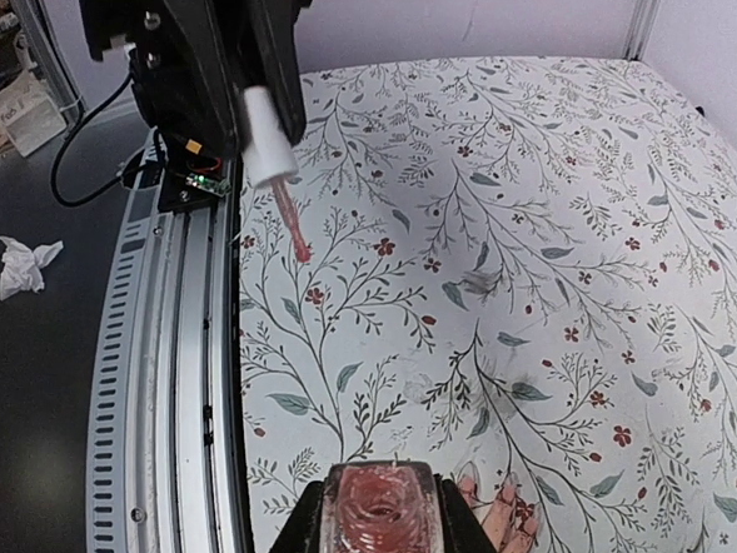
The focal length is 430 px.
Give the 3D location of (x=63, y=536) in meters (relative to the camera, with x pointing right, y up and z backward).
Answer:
(-0.243, -0.205, -0.234)

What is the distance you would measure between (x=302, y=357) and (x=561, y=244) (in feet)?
0.834

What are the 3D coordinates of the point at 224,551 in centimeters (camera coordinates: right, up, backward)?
(-9.9, -18.7, -23.8)

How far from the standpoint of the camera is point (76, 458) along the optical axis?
0.895 ft

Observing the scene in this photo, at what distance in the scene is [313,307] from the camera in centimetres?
34.8

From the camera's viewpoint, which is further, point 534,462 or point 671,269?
point 671,269

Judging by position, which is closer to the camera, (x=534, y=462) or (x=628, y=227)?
(x=534, y=462)

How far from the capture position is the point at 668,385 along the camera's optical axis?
0.284 meters

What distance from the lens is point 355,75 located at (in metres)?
0.565

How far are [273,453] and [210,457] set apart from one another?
0.049 meters

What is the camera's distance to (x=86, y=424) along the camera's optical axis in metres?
0.290

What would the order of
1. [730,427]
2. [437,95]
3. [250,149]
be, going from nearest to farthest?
[250,149]
[730,427]
[437,95]

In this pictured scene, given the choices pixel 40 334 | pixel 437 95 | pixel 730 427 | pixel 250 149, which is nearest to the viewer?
pixel 250 149

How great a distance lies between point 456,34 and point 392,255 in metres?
0.472

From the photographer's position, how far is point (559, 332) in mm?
322

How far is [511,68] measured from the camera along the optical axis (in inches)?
22.57

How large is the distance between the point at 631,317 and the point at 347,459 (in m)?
0.265

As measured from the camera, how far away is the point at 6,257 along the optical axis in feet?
1.182

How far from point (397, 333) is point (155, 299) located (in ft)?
0.723

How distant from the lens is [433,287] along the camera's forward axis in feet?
1.160

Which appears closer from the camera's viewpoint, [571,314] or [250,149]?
[250,149]

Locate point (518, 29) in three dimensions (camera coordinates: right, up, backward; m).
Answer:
(0.257, 0.427, -0.620)

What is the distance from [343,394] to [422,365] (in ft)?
0.205
